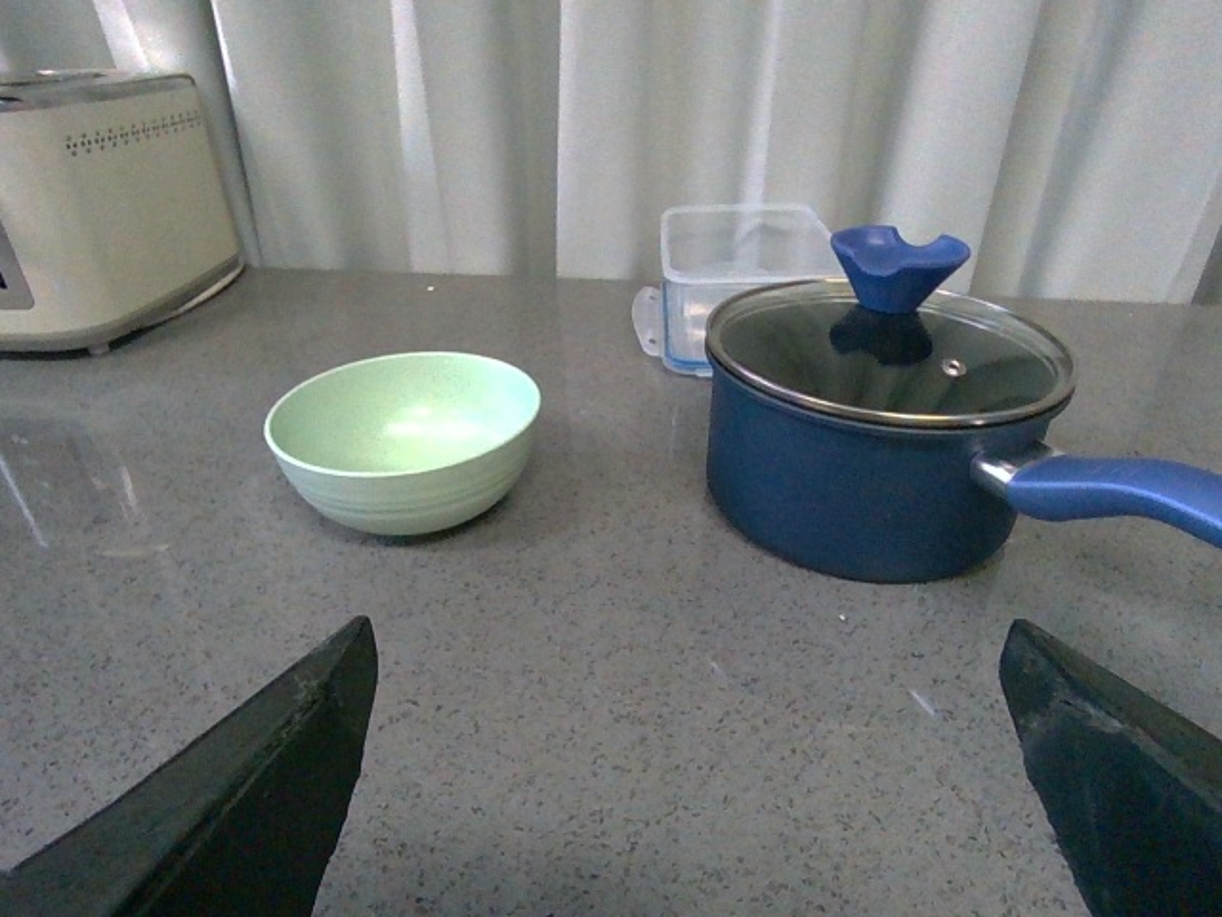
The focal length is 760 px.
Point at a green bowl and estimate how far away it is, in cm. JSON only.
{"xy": [401, 444], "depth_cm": 44.2}
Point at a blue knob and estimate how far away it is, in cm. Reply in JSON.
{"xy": [892, 276], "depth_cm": 33.5}
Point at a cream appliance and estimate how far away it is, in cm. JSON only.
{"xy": [117, 220], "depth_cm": 59.0}
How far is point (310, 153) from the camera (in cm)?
72.0
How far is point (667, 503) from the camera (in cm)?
41.7
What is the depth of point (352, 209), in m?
0.77
